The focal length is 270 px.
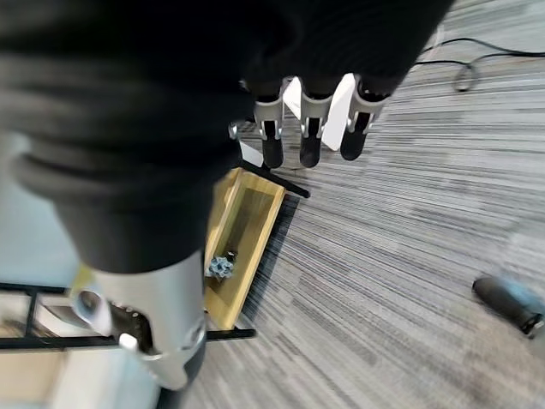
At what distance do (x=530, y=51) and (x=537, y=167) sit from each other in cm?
26.6

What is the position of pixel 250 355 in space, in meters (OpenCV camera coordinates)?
(-0.075, 0.525, 0.915)

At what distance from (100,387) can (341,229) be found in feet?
3.09

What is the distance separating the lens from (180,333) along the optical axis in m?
0.07

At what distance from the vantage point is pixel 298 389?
748 mm

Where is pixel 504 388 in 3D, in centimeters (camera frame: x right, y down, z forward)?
(40.8, 32.4, 47.0)

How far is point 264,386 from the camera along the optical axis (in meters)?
0.83

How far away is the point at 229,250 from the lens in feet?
3.30

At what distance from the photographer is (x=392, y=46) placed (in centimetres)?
6.7

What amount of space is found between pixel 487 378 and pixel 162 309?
0.66 m

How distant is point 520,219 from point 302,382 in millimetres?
650

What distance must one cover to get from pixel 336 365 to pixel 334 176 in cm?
55.0

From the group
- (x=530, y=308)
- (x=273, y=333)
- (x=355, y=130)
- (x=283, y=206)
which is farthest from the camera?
(x=283, y=206)

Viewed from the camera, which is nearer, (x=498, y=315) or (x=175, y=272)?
(x=175, y=272)

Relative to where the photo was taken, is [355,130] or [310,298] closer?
[355,130]

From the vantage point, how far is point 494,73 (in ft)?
2.11

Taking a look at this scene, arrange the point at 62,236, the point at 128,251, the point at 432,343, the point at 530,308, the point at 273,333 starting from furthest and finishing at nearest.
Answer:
the point at 273,333 → the point at 62,236 → the point at 432,343 → the point at 530,308 → the point at 128,251

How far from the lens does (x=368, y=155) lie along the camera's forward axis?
82.1 centimetres

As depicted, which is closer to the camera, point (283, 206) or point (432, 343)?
point (432, 343)

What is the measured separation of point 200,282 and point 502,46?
2.863 feet

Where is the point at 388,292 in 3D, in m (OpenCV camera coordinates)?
(0.282, 0.215, 0.661)

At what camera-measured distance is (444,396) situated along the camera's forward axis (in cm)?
52.4

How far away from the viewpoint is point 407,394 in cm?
56.7
